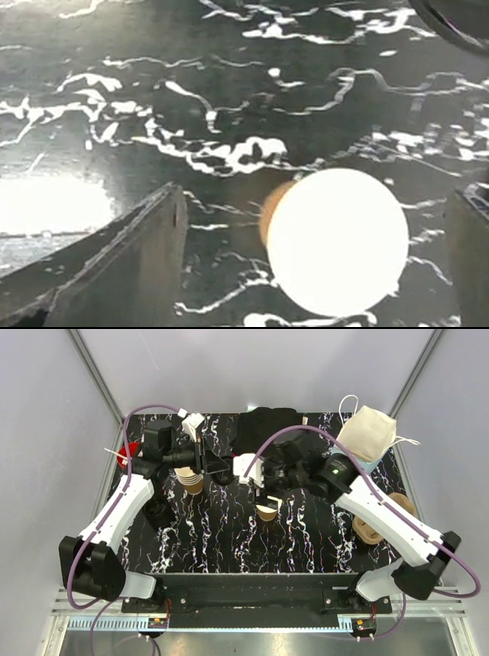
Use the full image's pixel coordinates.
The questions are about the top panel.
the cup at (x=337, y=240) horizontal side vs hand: Right
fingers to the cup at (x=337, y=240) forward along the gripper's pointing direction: 9.6 centimetres
